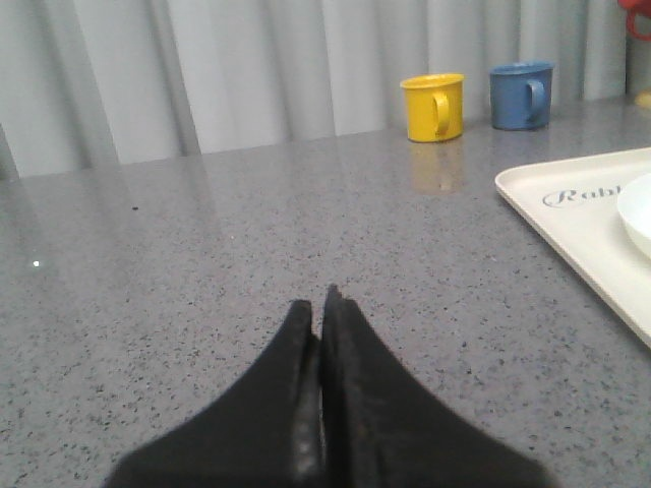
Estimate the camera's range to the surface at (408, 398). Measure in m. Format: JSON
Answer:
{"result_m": 0.075}
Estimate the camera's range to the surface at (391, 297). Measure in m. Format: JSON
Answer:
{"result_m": 0.296}
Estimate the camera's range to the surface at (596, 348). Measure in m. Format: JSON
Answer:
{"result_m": 0.231}
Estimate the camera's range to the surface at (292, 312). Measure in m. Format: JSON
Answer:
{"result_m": 0.113}
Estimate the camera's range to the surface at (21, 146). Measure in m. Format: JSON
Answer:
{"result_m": 0.704}
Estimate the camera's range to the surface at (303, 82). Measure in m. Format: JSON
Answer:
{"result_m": 0.692}
